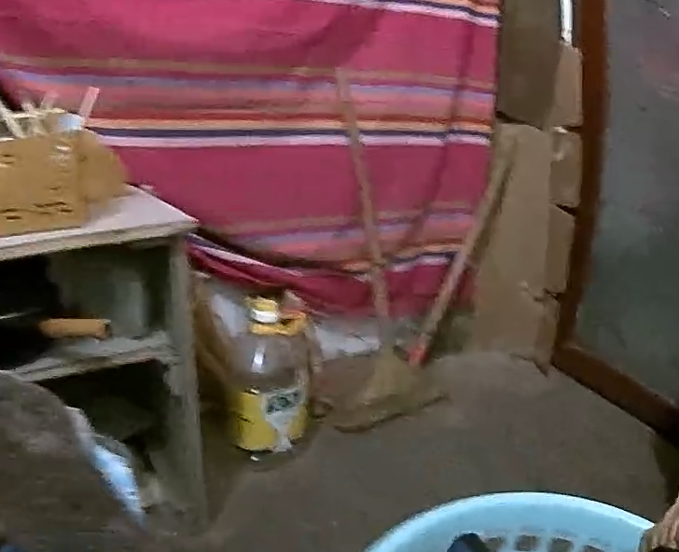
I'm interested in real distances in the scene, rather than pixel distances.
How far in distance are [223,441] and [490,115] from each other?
1125 mm

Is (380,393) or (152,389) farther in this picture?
(380,393)

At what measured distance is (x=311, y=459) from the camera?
1161mm

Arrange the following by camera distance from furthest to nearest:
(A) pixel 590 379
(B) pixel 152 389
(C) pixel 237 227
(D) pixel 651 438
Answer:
(A) pixel 590 379
(D) pixel 651 438
(C) pixel 237 227
(B) pixel 152 389

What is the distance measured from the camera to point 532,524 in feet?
1.012

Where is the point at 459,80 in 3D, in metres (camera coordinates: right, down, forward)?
(0.332, -0.528, 1.467)

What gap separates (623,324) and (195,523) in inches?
48.67

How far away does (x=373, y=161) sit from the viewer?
4.564 ft

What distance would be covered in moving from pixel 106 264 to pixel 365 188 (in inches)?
28.31

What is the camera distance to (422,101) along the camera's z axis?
4.684 feet

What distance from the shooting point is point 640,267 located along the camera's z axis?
56.01 inches

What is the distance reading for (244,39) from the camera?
1135 millimetres

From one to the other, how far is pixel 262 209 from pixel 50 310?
0.595m

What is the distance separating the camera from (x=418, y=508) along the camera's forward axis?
1.043 metres

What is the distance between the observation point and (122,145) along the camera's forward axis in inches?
41.54

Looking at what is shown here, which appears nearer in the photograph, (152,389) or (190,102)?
(152,389)

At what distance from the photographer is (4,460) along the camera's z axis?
303 millimetres

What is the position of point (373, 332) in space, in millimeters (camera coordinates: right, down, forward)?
(89, 144, 1501)

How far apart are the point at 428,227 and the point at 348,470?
0.706 m

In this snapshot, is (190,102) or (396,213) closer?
(190,102)

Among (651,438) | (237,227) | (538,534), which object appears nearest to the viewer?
(538,534)

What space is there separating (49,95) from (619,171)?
1.371m

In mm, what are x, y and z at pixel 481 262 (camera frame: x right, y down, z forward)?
(424, -51, 1691)
